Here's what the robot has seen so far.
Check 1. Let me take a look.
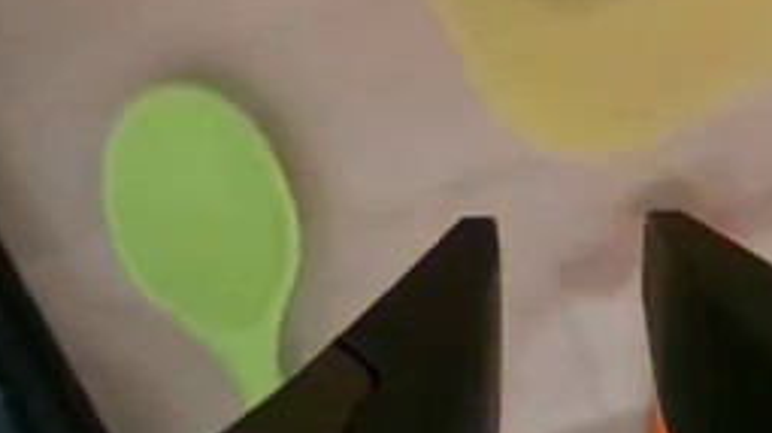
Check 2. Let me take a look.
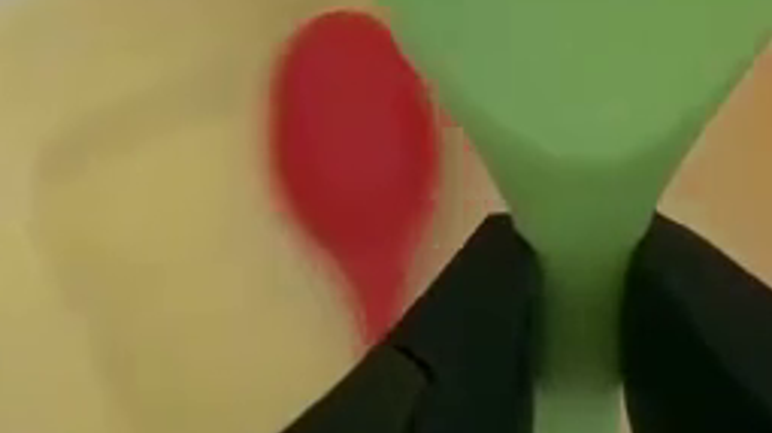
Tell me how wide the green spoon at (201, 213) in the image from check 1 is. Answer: 6.1 centimetres.
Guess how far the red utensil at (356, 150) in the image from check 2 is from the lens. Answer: 24.7 centimetres.
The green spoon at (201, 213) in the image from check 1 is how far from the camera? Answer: 23.9 centimetres.
